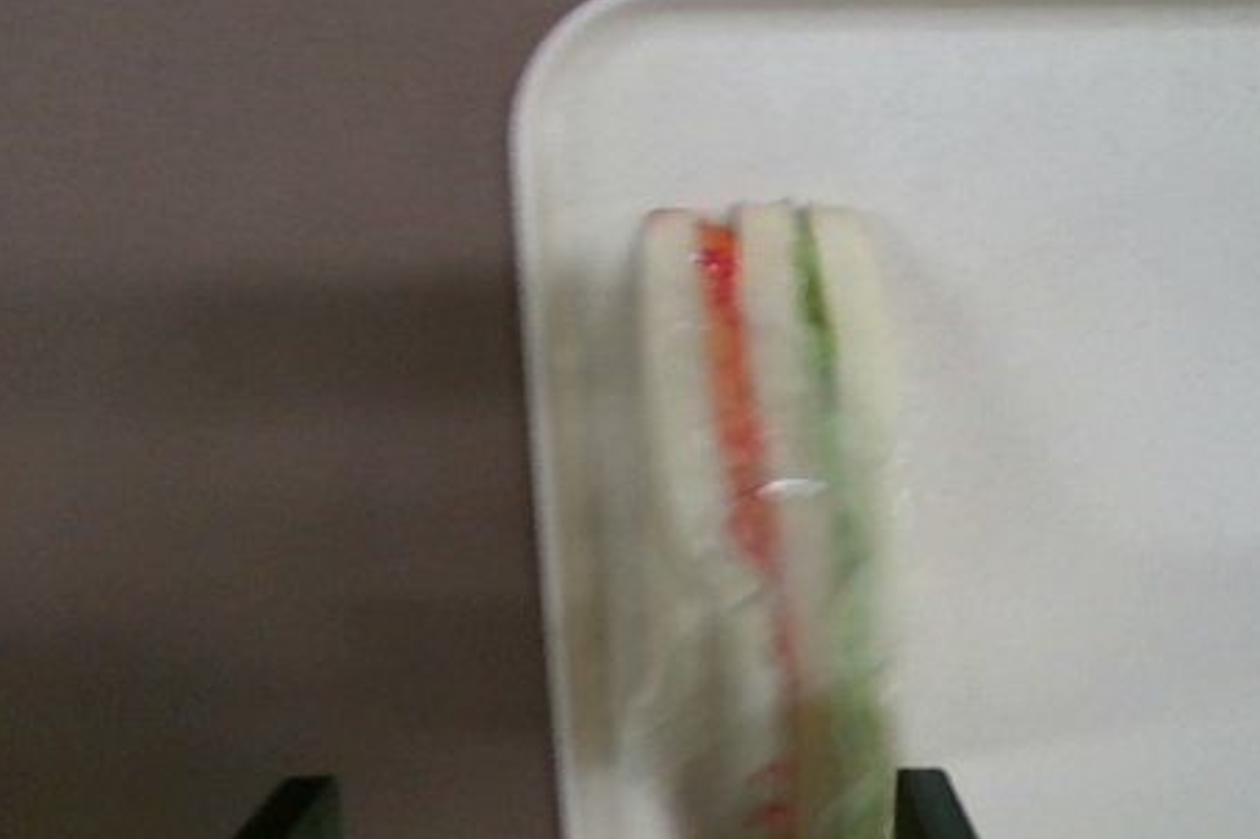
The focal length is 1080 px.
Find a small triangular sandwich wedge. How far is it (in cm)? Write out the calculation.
Position in the image: (768, 377)
Edge pixels: (649, 579), (885, 572)
Apparent span = √((885 − 649)² + (579 − 572)²) = 236 px
Real span ≈ 4.0 cm
Distance = focal length × real span / apparent span = 1080 × 4.0 / 236 = 18.3 cm
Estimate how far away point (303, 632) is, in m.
0.271
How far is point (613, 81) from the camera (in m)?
0.240
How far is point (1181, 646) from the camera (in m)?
0.278
